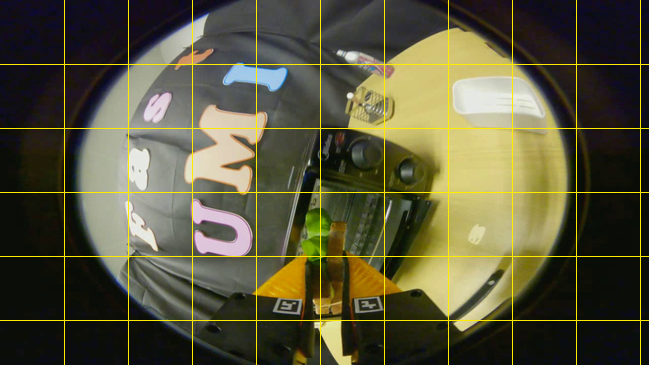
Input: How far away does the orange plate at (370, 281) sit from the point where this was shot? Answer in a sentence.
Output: From the lens, the orange plate at (370, 281) is about 3.4 inches away.
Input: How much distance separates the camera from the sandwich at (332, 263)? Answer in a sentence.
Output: The estimated depth of the sandwich at (332, 263) from the camera is 4.6 inches.
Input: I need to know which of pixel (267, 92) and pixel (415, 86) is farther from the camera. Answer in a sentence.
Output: Seen from the camera, of pixel (267, 92) and pixel (415, 86) the further one is pixel (267, 92).
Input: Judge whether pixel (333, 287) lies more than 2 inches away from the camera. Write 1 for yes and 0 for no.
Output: 1
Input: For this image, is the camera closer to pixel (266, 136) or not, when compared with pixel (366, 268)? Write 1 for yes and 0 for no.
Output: 0
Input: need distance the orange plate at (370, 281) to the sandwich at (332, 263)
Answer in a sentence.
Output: Measured in 3D, the distance from the orange plate at (370, 281) to the sandwich at (332, 263) is 1.5 inches.
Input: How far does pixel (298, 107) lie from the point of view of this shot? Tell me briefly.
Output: The range from the camera to pixel (298, 107) is 24.4 inches.
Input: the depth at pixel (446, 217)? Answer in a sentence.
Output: From the viewpoint of this photo, pixel (446, 217) is 7.7 inches away.
